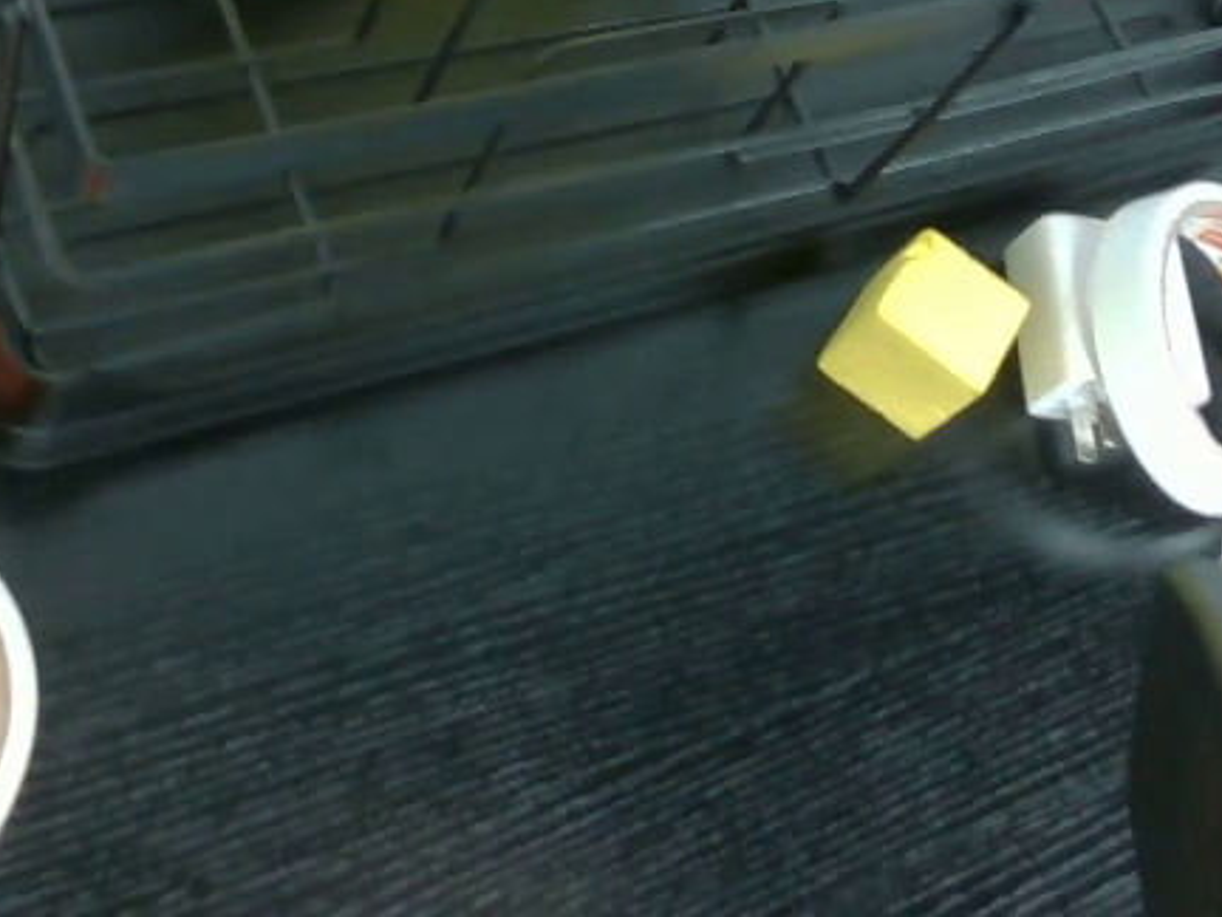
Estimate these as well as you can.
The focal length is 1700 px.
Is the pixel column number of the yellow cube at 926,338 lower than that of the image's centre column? no
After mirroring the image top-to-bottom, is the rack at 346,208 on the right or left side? left
